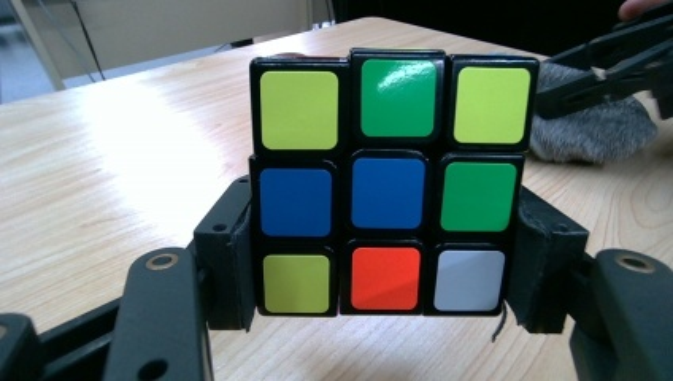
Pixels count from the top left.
| the cube grip opening | 0.063 m. |
| depth to the grey cloth | 0.244 m. |
